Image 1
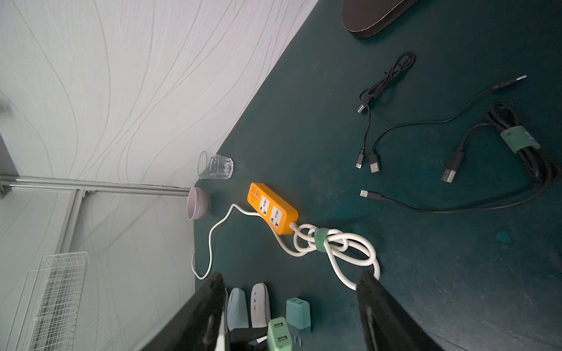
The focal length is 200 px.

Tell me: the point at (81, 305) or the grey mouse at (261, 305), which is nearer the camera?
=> The grey mouse at (261, 305).
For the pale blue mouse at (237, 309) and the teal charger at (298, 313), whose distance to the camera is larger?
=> The pale blue mouse.
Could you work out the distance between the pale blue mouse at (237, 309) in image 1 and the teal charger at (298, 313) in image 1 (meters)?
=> 0.224 meters.
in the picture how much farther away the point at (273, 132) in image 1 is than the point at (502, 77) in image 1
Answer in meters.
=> 0.303 meters.
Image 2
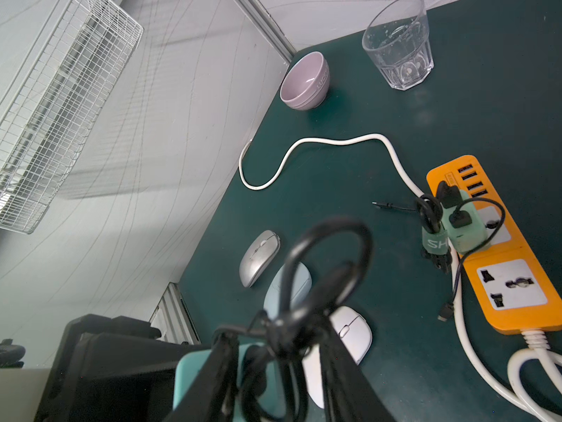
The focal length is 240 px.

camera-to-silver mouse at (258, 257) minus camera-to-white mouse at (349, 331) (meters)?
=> 0.151 meters.
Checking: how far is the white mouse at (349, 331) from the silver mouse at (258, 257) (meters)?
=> 0.203 meters.
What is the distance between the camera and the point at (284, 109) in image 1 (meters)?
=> 0.480 meters.
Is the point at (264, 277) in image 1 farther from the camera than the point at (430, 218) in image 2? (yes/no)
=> Yes.
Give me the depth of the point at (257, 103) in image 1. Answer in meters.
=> 0.587 meters.
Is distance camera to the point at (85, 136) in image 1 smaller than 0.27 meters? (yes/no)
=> No.
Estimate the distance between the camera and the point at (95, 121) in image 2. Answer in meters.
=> 0.493 meters.
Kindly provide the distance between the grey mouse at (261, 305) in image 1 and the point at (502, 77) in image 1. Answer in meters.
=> 0.510 meters.
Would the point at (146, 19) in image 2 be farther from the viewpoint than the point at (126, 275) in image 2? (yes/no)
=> No.
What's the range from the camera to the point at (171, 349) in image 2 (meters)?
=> 0.139 meters.
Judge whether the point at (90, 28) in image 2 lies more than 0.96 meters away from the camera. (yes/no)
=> No.
